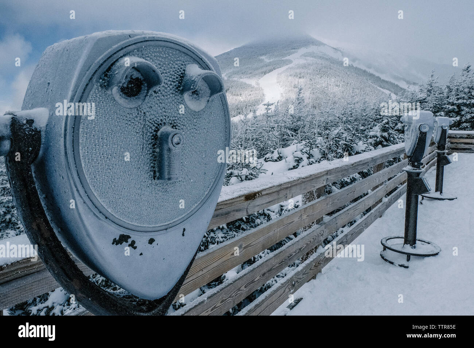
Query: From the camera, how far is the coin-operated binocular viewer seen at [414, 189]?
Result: 4.2m.
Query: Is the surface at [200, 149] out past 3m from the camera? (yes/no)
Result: No.
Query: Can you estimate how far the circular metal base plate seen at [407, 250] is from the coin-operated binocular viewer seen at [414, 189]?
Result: 0.6m.
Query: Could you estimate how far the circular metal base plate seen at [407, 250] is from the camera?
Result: 4.2m.
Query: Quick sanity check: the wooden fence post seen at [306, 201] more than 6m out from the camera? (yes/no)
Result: No.
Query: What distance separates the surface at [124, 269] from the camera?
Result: 1.8m.
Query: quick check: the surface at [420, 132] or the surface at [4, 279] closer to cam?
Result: The surface at [4, 279].
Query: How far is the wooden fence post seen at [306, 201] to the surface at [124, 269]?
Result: 2.3m.
